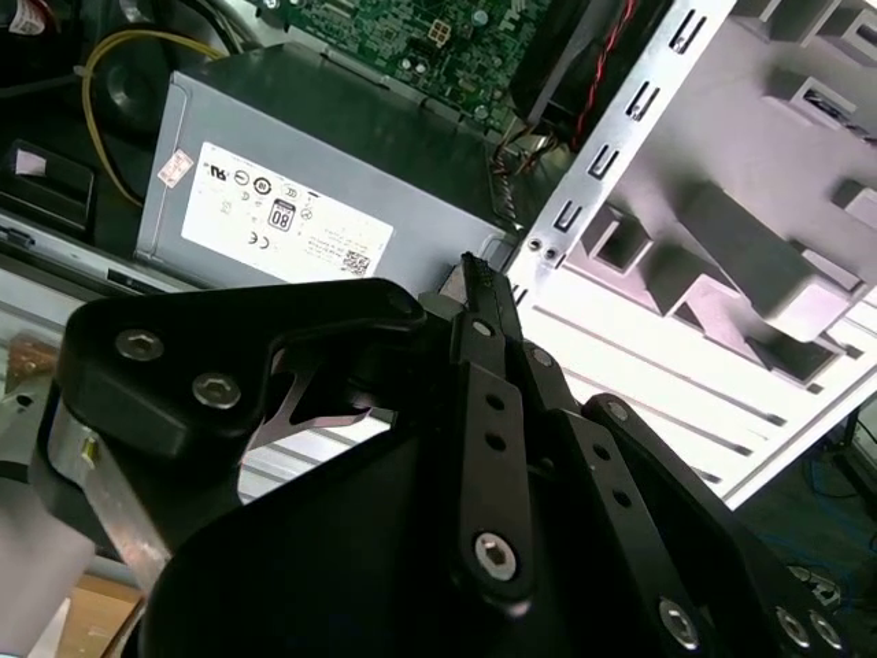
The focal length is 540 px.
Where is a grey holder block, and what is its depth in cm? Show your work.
Position in the image: (787, 291)
Opposite edges: (739, 290), (782, 239)
Size in pixels = sqrt((782 - 739)^2 + (290 - 239)^2) = 67 px
Actual size ≈ 3.2 cm
Depth = focal length * actual size / size in pixels = 540 * 3.2 / 67 = 25.8 cm
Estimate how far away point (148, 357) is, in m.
0.075
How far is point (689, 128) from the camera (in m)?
0.332
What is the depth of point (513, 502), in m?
0.073
